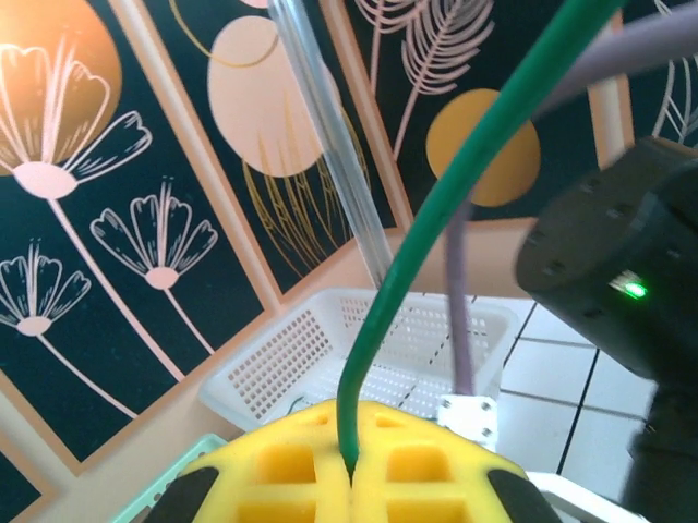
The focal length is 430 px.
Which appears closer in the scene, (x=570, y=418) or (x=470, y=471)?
(x=470, y=471)

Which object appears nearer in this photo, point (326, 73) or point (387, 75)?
point (387, 75)

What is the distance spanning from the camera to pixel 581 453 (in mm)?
415

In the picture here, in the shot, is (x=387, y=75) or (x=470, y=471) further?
(x=387, y=75)

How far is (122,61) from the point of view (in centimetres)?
52.9

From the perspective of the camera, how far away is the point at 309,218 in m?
0.763

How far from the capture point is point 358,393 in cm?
6.8

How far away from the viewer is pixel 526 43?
540mm

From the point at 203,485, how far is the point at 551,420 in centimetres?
48.5

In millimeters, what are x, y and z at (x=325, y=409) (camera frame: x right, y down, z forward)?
(-4, 29, 85)

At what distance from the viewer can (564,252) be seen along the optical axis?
152 millimetres

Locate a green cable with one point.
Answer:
(436, 217)

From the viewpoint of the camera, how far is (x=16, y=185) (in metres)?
0.452

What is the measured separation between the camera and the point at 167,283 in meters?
0.573

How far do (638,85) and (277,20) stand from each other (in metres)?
0.532

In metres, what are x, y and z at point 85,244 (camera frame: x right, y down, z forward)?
(-0.306, -0.023, 0.501)

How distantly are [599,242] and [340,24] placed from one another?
2.151 ft

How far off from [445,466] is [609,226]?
10.8 centimetres
